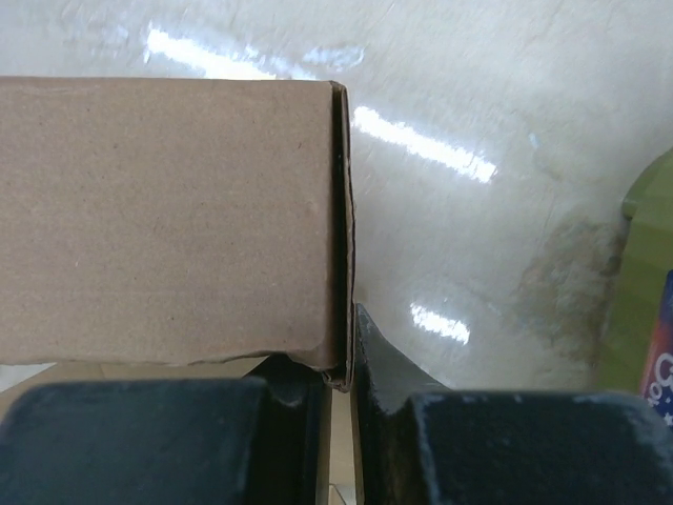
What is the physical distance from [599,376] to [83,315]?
24.9cm

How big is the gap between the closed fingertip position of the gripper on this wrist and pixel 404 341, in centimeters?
11.9

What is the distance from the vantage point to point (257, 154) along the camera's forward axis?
0.268 feet

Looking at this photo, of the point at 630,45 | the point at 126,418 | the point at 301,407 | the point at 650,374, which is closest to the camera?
the point at 126,418

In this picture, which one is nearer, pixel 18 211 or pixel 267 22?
pixel 18 211

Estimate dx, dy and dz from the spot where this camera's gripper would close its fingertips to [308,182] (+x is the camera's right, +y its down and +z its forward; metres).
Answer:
(-0.006, -0.033, -0.068)

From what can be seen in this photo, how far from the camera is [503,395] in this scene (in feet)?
0.108

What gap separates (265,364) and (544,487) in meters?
0.067

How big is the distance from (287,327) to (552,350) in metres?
0.229

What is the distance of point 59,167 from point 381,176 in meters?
0.175

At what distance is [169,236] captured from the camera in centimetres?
7.9

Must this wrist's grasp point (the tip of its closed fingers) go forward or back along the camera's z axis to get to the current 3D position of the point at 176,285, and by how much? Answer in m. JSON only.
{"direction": "back", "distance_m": 0.071}

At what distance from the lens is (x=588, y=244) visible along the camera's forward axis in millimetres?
238

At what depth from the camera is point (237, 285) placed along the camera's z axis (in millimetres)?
78

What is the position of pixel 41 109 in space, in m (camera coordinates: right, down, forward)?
(-0.061, -0.030, 0.082)

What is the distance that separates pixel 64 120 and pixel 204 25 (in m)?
0.171

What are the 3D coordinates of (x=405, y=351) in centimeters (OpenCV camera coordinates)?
(3.8, 5.8, 25.9)

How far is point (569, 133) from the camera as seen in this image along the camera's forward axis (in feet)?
0.737

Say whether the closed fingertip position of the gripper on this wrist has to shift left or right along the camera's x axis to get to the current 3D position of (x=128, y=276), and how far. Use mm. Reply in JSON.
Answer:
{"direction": "left", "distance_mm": 40}

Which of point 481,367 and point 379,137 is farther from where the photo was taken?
point 481,367

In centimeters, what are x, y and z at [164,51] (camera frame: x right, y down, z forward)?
(-9.9, -11.4, 22.5)

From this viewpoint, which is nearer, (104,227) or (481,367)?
(104,227)

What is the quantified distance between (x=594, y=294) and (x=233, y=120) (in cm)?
24.0

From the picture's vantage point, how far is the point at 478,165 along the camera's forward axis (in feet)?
0.758

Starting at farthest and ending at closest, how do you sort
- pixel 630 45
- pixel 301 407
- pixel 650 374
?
pixel 630 45 > pixel 650 374 > pixel 301 407

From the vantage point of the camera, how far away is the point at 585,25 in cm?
21.2

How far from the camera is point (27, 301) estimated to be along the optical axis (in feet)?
0.256
